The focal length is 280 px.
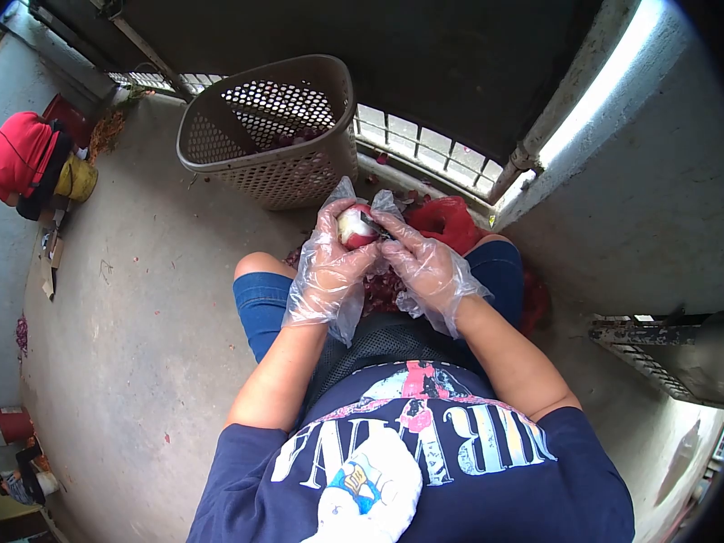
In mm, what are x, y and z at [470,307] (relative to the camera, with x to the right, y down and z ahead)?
(112, 37, 268)

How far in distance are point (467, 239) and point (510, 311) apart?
233 mm

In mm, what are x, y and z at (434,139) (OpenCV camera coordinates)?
(267, -471, 893)

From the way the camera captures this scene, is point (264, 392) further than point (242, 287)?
No

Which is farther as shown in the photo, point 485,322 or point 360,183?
point 360,183

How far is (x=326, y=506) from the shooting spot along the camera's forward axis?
12.5 centimetres

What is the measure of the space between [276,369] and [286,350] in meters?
0.027

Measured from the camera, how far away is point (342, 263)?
0.285 metres

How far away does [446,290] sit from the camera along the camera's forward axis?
263 mm

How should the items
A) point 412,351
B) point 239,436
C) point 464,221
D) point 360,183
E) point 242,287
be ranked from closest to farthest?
point 239,436
point 412,351
point 242,287
point 464,221
point 360,183

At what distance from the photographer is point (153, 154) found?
3.401ft

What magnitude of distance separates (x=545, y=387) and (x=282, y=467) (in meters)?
0.285

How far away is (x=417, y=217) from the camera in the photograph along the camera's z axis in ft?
2.682

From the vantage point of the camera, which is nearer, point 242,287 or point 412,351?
point 412,351

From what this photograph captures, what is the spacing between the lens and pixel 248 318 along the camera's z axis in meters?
0.433

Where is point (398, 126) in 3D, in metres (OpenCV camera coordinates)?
(0.143, -0.532, 0.921)

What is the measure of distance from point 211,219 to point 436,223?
80.2cm

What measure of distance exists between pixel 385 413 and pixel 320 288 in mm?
142

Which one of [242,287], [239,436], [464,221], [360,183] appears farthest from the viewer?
[360,183]

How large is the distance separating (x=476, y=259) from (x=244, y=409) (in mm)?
446

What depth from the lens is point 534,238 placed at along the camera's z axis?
2.033 feet

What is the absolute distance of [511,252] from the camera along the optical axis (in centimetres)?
46.7

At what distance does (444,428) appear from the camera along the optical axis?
0.204m
